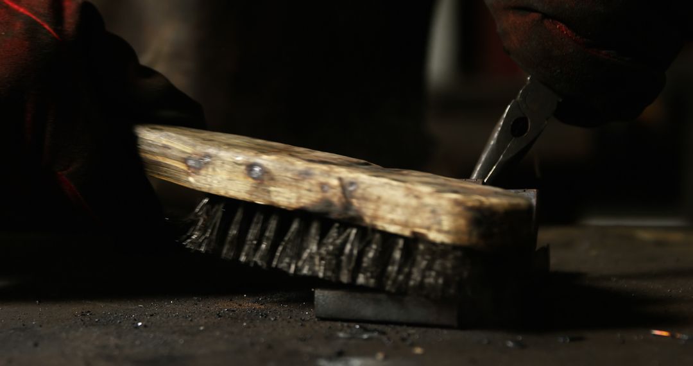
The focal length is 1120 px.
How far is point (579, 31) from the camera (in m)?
0.53
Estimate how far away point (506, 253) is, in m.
0.44
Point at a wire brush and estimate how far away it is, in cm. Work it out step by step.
Location: (338, 214)
Edges: (147, 169), (529, 255)
Size in pixels = sqrt((529 - 147)^2 + (255 - 169)^2) = 392 px
Physical size: about 16.2 cm
Distance from the camera = focal length * physical size / size in pixels = 1120 * 16.2 / 392 = 46.3 cm
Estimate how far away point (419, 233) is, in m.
0.44
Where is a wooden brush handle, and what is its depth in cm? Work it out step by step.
Location: (337, 189)
Edges: (140, 147), (531, 230)
Size in pixels = sqrt((531 - 140)^2 + (230 - 147)^2) = 400 px
Physical size: about 16.5 cm
Distance from the camera = focal length * physical size / size in pixels = 1120 * 16.5 / 400 = 46.2 cm
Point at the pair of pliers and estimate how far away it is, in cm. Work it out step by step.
Location: (516, 130)
Edges: (479, 182), (547, 87)
Size in pixels = sqrt((547 - 479)^2 + (182 - 87)^2) = 117 px
Physical size: about 5.7 cm
Distance from the camera = focal length * physical size / size in pixels = 1120 * 5.7 / 117 = 54.6 cm
